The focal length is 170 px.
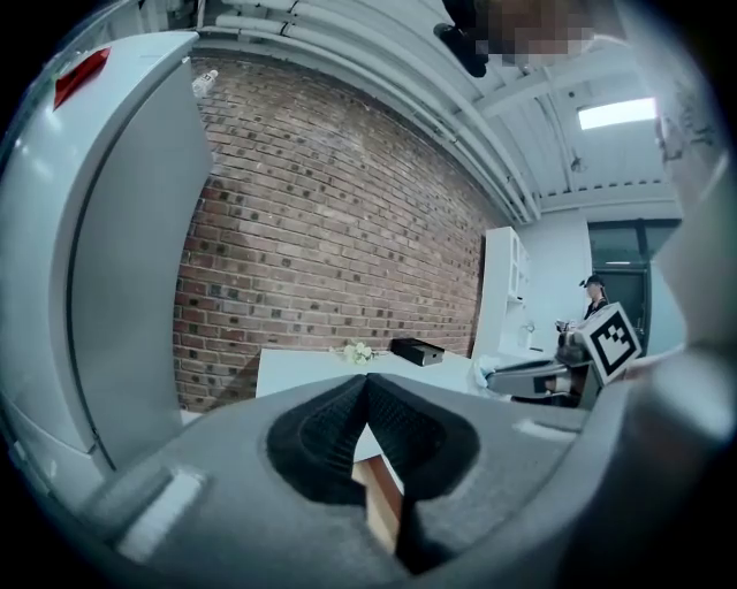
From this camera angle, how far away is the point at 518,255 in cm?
146.7

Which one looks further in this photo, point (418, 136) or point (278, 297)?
point (418, 136)

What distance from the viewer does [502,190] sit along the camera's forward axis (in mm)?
1635

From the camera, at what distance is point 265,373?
510 millimetres

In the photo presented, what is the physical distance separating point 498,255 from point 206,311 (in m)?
2.149

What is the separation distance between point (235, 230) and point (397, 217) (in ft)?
2.903

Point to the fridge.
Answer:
(126, 266)

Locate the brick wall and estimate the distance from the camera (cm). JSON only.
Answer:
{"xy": [323, 219], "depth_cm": 80.4}

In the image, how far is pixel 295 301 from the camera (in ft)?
2.516

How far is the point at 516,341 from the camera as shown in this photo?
1.691 m

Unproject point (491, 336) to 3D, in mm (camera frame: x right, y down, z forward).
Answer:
(1130, 406, 1394)

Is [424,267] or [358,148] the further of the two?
[424,267]

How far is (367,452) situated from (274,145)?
3.972 ft

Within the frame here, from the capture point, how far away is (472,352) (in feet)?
4.970

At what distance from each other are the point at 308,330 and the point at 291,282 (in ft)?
0.798

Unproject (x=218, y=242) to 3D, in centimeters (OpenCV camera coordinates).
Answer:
(-63.0, -21.3, 57.9)

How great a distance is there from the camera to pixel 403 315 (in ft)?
3.613

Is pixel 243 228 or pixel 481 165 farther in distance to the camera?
pixel 481 165

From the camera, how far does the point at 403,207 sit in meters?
1.056
